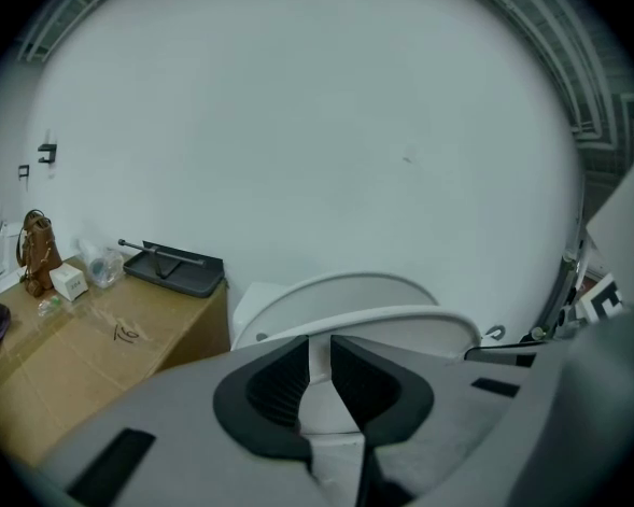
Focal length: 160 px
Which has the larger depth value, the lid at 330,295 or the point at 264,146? the point at 264,146
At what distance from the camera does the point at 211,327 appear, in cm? Looks like 32.0 cm.
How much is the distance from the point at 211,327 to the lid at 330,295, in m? The distance is about 0.321 m.
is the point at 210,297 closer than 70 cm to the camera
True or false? True.
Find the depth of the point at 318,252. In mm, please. The point at 318,252 sits about 387 mm away.
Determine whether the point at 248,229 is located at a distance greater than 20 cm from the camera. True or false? True.
